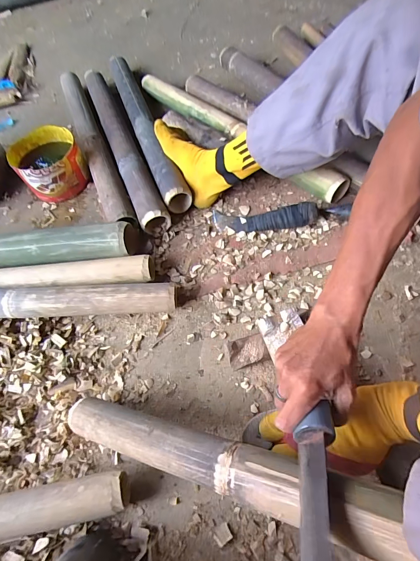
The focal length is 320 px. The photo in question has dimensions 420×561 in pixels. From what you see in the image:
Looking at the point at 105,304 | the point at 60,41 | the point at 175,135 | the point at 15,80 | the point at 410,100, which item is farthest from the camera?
the point at 60,41

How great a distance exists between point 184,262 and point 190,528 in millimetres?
417

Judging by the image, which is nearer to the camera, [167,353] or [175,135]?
[167,353]

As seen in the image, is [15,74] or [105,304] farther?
[15,74]

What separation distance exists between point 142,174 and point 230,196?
0.195 meters

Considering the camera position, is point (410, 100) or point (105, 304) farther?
point (105, 304)

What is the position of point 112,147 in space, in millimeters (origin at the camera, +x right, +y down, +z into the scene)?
(-231, -315, 754)

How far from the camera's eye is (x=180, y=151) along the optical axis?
662 millimetres

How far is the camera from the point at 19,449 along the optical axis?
1.581 ft

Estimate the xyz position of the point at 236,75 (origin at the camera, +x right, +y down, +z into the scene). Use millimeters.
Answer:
(73, -554, 863)

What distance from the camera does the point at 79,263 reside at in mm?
589

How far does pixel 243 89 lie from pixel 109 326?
2.369 ft

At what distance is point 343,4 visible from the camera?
101.5 cm

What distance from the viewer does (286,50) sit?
876mm

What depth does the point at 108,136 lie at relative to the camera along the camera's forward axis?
2.547 ft

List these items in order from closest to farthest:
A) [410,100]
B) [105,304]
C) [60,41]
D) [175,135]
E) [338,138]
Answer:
[410,100]
[338,138]
[105,304]
[175,135]
[60,41]

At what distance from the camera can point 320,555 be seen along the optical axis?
235 mm

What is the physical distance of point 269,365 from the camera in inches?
20.39

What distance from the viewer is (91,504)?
40.3cm

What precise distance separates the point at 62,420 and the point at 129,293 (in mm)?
223

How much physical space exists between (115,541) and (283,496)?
0.921ft

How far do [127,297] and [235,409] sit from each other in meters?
0.252

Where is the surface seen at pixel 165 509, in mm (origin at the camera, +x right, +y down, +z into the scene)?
(-61, 316, 439)
